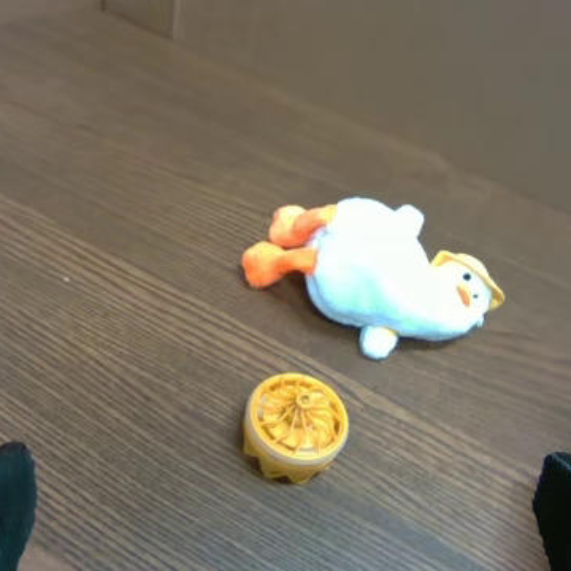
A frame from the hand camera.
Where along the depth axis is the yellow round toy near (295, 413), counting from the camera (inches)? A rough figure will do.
~10 inches
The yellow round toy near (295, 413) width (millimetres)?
~50 millimetres
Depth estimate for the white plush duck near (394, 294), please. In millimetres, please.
~310 millimetres
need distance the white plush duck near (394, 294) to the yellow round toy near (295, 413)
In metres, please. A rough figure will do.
~0.10 metres
